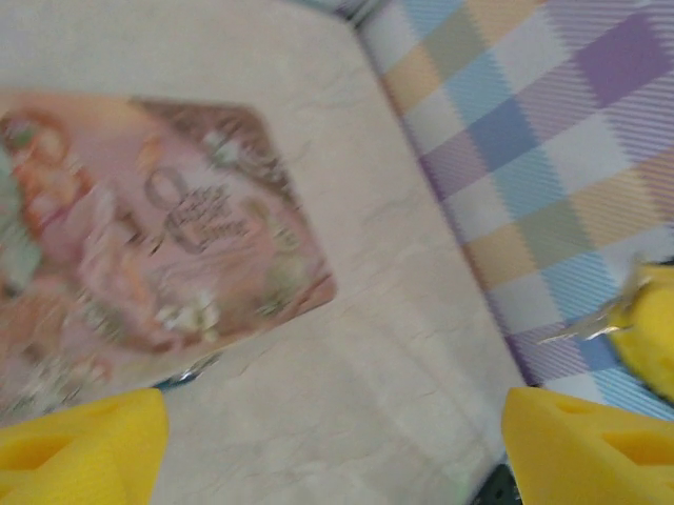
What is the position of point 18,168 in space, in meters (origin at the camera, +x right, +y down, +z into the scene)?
(-0.163, -0.044, 0.213)

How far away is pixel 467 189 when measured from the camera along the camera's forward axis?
71.4cm

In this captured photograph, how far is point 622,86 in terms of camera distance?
21.60 inches

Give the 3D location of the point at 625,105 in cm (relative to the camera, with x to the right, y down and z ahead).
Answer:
(39.6, -20.0, 55.1)

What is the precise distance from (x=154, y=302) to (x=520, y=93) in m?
0.62

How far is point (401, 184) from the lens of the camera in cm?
63.4

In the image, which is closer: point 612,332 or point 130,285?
point 612,332

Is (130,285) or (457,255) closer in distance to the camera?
(130,285)

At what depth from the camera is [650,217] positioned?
0.56m

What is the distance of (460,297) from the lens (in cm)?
61.7

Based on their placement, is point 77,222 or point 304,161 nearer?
point 77,222

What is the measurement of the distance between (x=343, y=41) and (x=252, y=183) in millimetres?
489

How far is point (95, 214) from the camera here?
0.23 m

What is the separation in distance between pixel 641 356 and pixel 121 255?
0.830 ft

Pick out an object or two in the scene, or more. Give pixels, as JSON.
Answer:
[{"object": "padlock", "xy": [184, 371]}, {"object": "key", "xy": [585, 326]}]

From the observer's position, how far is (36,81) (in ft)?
1.07

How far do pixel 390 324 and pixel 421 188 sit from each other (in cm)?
27.2

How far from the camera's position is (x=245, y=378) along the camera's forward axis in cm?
34.6
